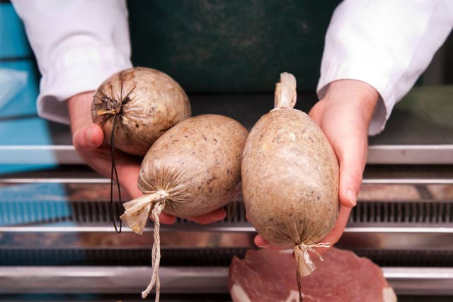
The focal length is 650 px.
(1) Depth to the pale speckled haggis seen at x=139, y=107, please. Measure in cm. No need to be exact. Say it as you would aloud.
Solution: seventy-one centimetres
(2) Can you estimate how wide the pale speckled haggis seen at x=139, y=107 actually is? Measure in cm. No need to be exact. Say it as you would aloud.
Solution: eleven centimetres
